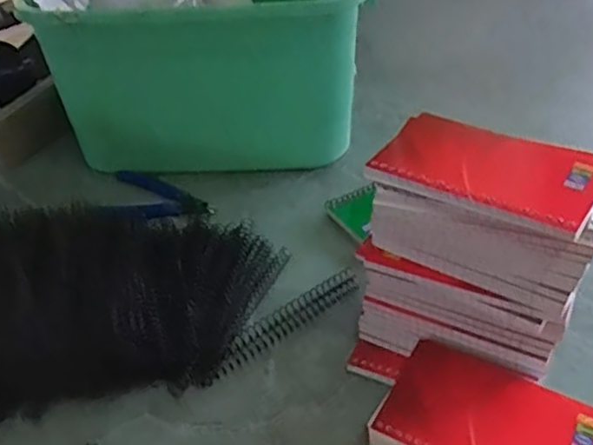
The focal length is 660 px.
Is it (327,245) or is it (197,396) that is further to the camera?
(327,245)

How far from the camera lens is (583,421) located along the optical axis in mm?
397

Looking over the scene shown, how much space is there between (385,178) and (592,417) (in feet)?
0.634

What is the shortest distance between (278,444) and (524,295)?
19.1cm

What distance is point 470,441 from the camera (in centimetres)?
38.9

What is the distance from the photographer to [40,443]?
457 mm

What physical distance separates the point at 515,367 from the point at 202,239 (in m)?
0.288

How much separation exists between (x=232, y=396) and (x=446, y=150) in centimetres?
23.2

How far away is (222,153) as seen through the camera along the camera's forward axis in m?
0.704

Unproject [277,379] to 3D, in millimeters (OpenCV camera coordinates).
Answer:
(-14, 116, 487)

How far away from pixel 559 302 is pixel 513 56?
2.122 feet

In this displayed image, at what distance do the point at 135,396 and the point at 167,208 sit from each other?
21.9 cm

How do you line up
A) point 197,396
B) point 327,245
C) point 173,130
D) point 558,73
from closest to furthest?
point 197,396
point 327,245
point 173,130
point 558,73

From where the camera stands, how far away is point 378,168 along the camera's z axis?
1.340 feet

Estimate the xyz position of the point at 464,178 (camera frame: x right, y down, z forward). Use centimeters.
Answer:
(10.2, -2.7, 39.5)

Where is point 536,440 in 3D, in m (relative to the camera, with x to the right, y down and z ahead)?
(0.144, 0.130, 0.390)

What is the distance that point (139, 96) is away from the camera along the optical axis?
65.8 centimetres

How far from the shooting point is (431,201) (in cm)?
39.9

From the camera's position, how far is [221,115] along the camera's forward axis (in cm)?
66.7

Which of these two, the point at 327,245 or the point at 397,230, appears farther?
the point at 327,245

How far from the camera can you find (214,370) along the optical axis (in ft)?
1.622

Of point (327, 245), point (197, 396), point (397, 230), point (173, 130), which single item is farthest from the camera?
point (173, 130)
